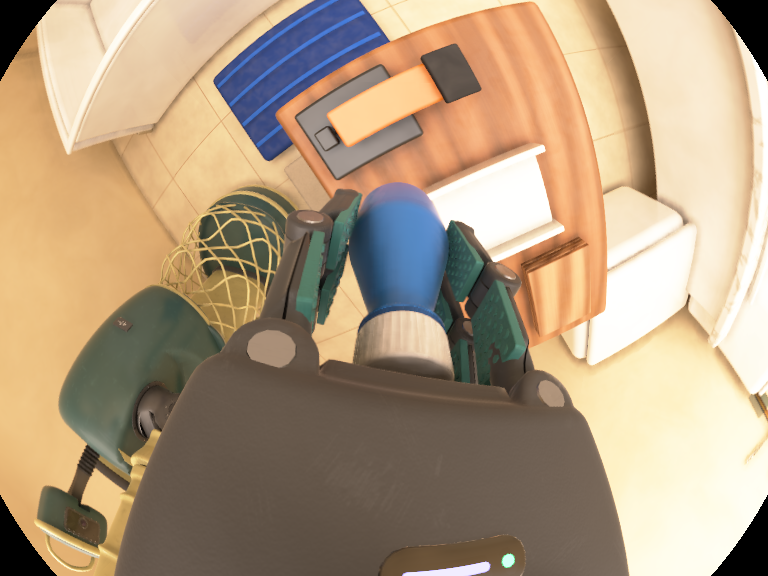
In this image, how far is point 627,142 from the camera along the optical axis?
809mm

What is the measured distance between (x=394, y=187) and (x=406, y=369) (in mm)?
112

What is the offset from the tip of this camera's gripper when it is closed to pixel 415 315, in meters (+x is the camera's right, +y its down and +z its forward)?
(0.004, 0.020, -0.059)

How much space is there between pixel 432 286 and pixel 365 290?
2.4 centimetres

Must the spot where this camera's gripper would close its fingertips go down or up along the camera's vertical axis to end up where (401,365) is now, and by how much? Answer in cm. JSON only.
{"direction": "down", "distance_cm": 3.1}

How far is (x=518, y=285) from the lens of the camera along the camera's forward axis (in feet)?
0.287

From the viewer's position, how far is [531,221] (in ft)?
1.083

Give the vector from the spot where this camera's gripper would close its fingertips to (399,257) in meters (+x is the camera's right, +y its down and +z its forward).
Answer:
(0.001, 0.002, -0.035)

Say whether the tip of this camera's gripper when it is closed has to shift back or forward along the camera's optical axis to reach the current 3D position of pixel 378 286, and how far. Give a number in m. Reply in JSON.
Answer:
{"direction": "back", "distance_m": 0.040}

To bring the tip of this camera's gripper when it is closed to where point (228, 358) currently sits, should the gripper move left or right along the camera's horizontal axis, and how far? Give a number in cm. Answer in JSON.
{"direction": "left", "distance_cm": 2.8}

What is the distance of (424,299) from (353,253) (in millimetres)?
46

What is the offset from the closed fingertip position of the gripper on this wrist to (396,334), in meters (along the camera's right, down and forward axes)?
(-0.002, 0.024, -0.064)

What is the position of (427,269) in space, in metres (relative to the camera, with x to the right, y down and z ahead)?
(0.016, -0.007, 0.094)

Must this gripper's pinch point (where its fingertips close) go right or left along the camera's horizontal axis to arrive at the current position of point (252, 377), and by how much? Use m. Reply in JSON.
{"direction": "left", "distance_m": 0.023}

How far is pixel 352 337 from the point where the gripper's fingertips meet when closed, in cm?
152.5

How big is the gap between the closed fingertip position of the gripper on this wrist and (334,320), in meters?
1.447

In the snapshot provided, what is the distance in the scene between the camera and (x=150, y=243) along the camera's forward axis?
1058mm

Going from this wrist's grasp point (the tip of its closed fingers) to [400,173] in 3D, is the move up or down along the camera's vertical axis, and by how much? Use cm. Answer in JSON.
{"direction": "up", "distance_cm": 13.4}

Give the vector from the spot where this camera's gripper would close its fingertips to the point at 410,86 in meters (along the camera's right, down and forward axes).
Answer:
(0.021, -0.182, 0.073)

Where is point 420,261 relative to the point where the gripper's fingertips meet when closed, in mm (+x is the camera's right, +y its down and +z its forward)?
(8, 3, -34)
